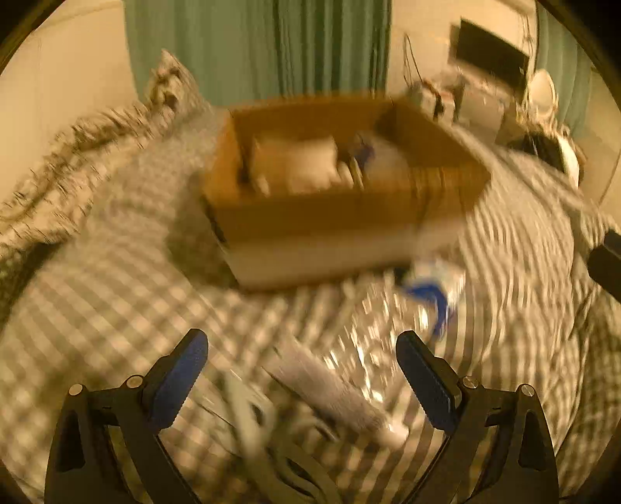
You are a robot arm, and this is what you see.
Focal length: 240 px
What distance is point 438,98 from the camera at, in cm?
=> 113.6
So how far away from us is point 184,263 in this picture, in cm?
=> 19.9
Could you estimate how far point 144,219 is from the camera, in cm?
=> 21.9
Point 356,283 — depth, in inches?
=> 8.1
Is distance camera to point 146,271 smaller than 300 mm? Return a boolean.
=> true
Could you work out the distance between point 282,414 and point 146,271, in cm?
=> 14.4
